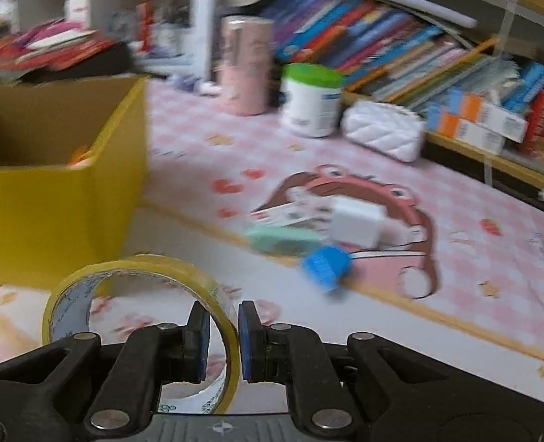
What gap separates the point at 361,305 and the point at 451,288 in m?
0.11

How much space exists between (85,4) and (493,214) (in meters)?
1.02

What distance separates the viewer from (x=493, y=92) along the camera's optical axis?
56.4 cm

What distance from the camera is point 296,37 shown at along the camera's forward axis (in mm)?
668

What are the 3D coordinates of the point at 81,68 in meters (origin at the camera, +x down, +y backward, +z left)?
(-0.318, -0.659, 0.381)

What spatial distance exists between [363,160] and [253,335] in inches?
18.94

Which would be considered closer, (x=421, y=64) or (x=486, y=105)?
(x=486, y=105)

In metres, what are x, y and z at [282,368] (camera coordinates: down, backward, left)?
(0.038, -0.093, -0.004)

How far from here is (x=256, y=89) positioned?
0.60 metres

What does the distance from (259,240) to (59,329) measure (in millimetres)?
225

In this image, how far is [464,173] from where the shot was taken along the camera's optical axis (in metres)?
0.60

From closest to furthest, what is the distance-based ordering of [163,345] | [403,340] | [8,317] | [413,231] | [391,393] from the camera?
[391,393], [163,345], [8,317], [403,340], [413,231]

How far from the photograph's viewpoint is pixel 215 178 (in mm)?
441

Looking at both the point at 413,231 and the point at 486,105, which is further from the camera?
the point at 486,105

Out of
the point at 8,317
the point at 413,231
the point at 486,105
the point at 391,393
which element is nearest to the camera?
the point at 391,393

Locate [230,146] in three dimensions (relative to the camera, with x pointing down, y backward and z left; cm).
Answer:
(-10.3, -51.6, 5.7)

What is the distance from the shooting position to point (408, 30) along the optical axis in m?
0.58

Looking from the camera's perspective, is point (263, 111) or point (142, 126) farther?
point (263, 111)

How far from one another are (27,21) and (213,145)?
3.321ft

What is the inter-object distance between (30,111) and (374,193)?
436 mm

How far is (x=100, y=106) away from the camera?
38.0 cm

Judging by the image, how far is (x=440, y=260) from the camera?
381mm

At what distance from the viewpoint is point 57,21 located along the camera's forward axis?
3.360 feet
